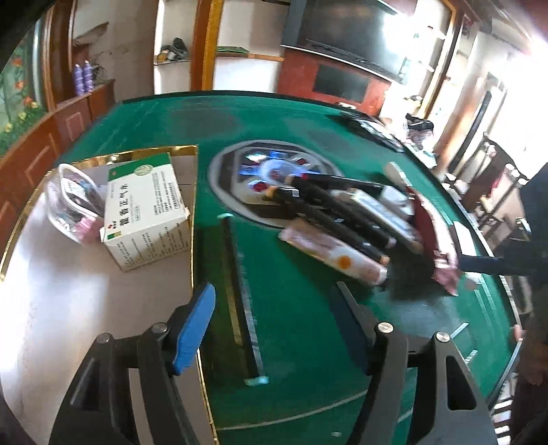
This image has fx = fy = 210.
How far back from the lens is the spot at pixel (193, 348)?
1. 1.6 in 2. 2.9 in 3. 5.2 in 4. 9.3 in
2
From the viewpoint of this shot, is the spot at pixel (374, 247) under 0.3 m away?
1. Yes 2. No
1
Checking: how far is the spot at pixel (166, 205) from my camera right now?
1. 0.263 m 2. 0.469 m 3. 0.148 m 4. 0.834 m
3
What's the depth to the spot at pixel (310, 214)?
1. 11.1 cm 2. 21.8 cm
2
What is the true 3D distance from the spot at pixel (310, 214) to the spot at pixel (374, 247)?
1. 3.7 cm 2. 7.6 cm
2
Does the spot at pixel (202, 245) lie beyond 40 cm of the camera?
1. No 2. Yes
1
